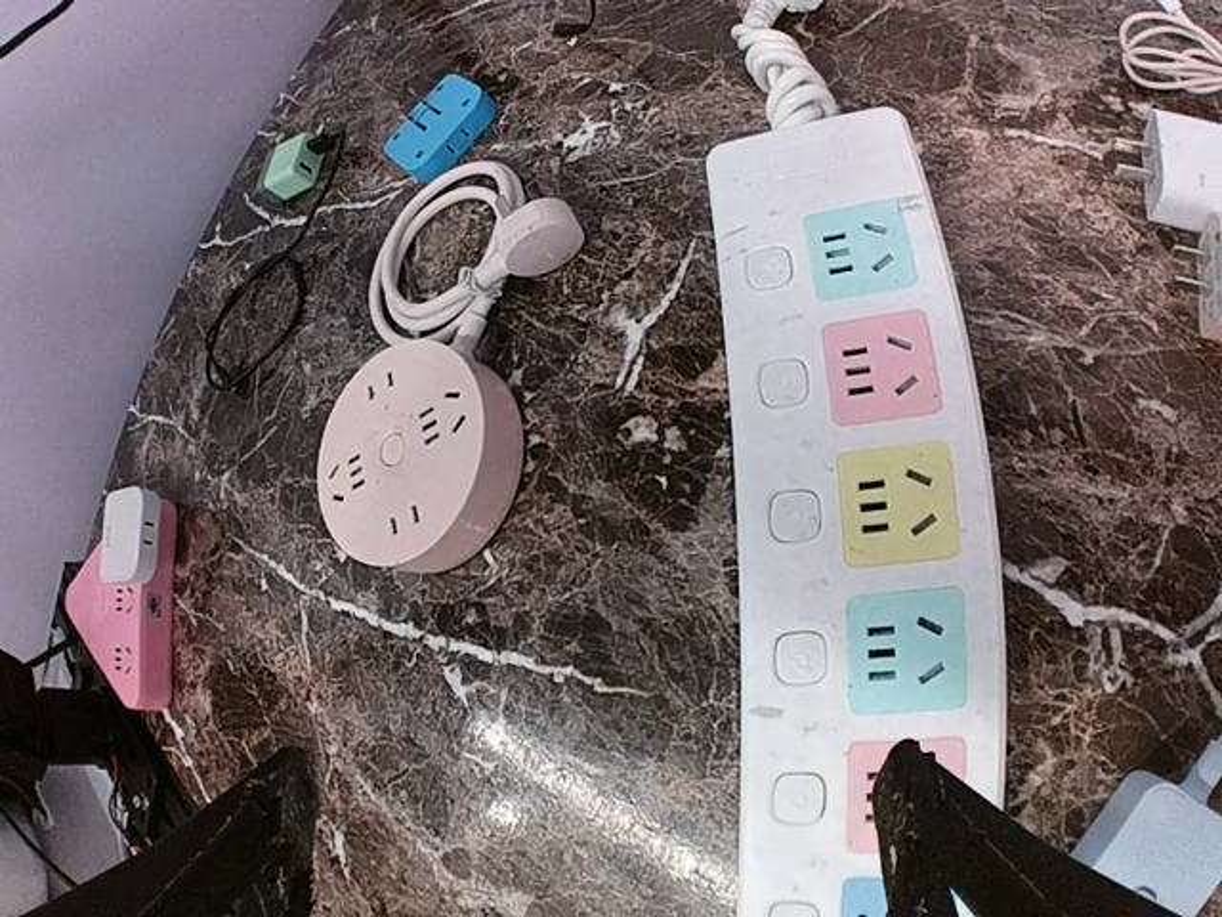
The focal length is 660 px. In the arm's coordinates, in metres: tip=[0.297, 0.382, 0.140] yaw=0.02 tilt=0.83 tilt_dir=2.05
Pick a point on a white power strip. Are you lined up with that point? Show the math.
White power strip: at (863, 488)
Where the gripper would land if it went straight down: (744, 721)
Offset right in the picture ≈ 0.038 m
Offset up in the picture ≈ 0.065 m
Picture right, in the arm's axes = (cos(yaw), sin(yaw)) = (cos(0.02), sin(0.02)) = (1.000, 0.020)
Picture up, in the arm's axes = (-sin(yaw), cos(yaw)) = (-0.020, 1.000)
Move = offset right × picture right + offset up × picture up = 0.038 × (1.000, 0.020) + 0.065 × (-0.020, 1.000) = (0.037, 0.066) m
Goal = tip + move = (0.297, 0.382) + (0.037, 0.066) = (0.334, 0.448) m
Length of the move = √(0.037² + 0.066²) = 0.076 m
Lined up (within 0.02 m)? 0.076 ≥ 0.02, so no
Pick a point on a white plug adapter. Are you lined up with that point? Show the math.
White plug adapter: at (134, 507)
Where the gripper would land if it went straight down: (744, 721)
Offset right in the picture ≈ -0.385 m
Offset up in the picture ≈ 0.094 m
Picture right, in the arm's axes = (cos(yaw), sin(yaw)) = (cos(0.02), sin(0.02)) = (1.000, 0.020)
Picture up, in the arm's axes = (-sin(yaw), cos(yaw)) = (-0.020, 1.000)
Move = offset right × picture right + offset up × picture up = -0.385 × (1.000, 0.020) + 0.094 × (-0.020, 1.000) = (-0.387, 0.086) m
Goal = tip + move = (0.297, 0.382) + (-0.387, 0.086) = (-0.090, 0.468) m
Length of the move = √((-0.387)² + 0.086²) = 0.396 m
Lined up (within 0.02 m)? 0.396 ≥ 0.02, so no
